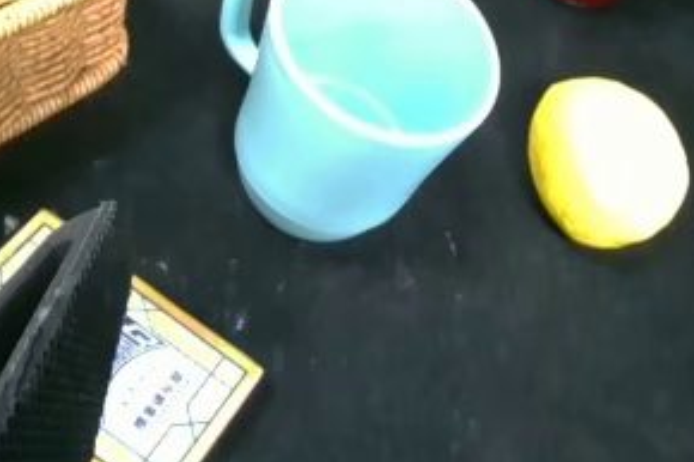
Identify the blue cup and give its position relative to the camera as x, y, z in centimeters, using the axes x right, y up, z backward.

(0.7, 7.1, -30.4)

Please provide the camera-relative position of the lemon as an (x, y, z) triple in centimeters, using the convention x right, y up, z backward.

(10.9, 3.8, -32.9)

